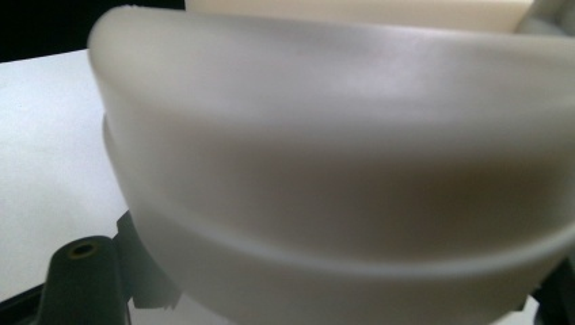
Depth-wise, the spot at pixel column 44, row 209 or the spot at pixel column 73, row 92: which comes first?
spot at pixel column 44, row 209
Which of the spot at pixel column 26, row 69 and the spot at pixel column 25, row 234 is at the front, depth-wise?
spot at pixel column 25, row 234
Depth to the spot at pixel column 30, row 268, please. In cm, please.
13.7
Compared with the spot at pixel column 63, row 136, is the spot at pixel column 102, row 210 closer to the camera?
Yes
